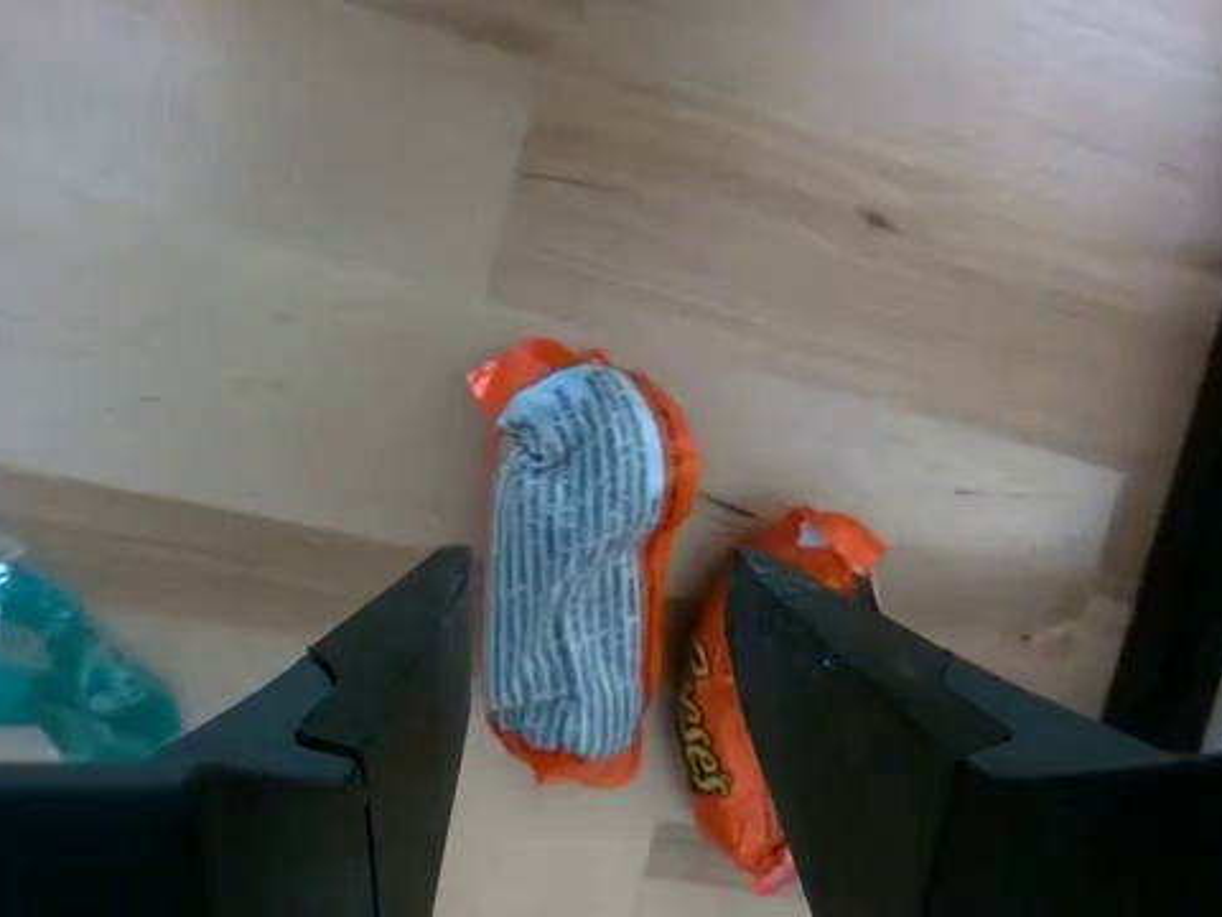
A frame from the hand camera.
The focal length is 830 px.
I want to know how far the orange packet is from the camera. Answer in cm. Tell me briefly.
Somewhere near 13.0 cm.
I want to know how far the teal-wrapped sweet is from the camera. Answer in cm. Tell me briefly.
Somewhere near 12.8 cm.
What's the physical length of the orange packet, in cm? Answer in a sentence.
It comes to about 7.1 cm.
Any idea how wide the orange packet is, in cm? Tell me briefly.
Probably around 2.9 cm.
